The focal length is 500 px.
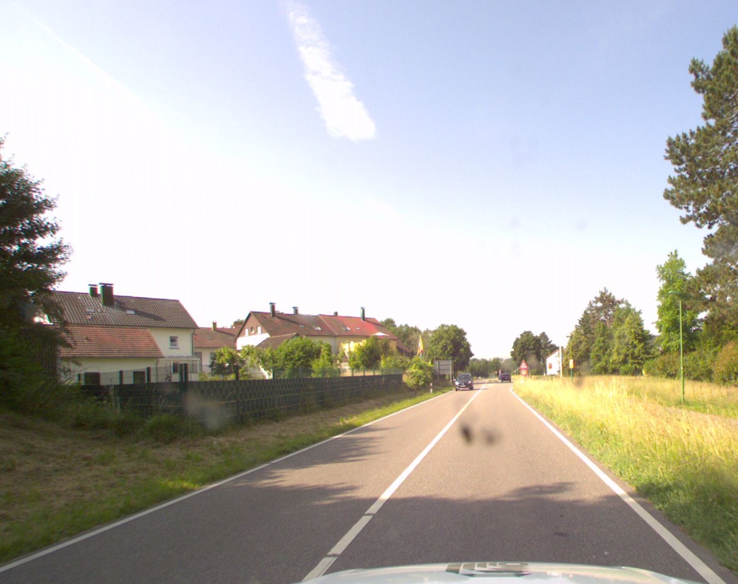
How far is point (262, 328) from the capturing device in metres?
74.1

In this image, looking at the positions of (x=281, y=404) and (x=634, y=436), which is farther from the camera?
(x=281, y=404)

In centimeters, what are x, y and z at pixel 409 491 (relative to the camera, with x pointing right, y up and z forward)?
(57, -268, 666)

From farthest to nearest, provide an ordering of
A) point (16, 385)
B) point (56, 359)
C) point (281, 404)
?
1. point (281, 404)
2. point (56, 359)
3. point (16, 385)

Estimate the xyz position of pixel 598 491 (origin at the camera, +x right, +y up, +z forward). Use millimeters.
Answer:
(2997, -2537, 5863)

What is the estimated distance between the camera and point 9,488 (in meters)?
8.59

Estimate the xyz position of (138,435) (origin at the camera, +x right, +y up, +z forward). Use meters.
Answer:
(-5.55, -3.64, 13.85)

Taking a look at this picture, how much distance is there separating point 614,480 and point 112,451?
10.1 metres

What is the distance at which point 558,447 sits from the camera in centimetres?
948

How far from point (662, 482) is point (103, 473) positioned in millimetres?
8994

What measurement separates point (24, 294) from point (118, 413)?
3268mm

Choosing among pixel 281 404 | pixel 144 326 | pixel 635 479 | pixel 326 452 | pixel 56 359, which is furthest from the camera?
pixel 144 326

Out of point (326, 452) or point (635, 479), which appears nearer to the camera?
point (635, 479)

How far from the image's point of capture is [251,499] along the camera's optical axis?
701 cm

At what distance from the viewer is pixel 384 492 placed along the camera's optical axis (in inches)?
257

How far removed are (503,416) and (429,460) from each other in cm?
961

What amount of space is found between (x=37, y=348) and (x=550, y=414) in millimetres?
14626

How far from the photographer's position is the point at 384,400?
30.2 meters

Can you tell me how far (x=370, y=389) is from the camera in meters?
31.0

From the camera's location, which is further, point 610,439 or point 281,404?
point 281,404

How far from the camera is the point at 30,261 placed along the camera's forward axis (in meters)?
16.3

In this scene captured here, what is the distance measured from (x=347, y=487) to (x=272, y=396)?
11.5m

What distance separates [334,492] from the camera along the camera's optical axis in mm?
6908
